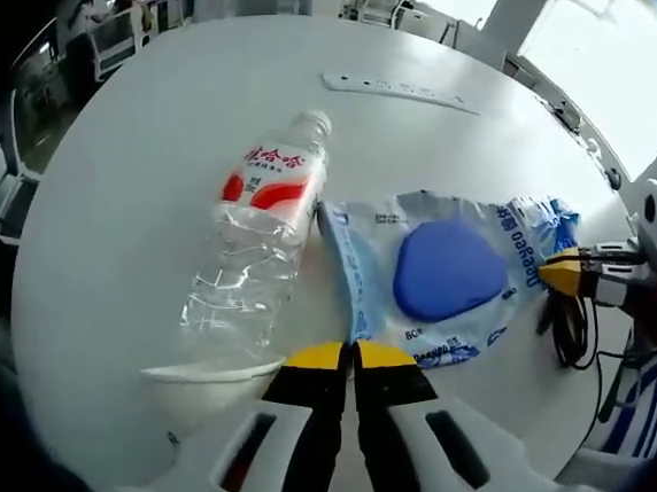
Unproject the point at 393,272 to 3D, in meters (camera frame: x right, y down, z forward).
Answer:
(0.042, 0.018, 0.155)

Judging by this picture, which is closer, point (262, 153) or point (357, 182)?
point (262, 153)

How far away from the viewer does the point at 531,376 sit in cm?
13.5

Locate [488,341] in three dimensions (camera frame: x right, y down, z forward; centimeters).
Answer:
(12.0, 7.5, 14.5)

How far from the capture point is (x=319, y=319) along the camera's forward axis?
143mm

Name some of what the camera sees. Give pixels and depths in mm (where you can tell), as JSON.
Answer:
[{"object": "round white desk", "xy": [125, 157]}, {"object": "flat plastic pouch", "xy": [435, 278], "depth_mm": 155}, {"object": "white paper cup", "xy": [210, 380], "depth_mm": 115}, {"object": "empty clear bottle", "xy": [256, 242]}]

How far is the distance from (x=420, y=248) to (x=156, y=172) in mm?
232

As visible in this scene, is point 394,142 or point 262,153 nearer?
point 262,153

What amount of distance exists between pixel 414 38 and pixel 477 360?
941 millimetres

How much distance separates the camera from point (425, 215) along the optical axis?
0.586 feet

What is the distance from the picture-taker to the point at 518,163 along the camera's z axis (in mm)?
282

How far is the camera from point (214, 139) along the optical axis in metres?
0.197

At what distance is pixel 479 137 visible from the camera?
0.936ft

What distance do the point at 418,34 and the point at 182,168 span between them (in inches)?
136.80

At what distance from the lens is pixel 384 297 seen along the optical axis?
146 mm

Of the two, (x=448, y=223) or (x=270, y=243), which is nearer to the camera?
(x=270, y=243)

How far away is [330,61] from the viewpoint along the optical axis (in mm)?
318

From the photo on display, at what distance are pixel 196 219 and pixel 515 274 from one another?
0.269 metres
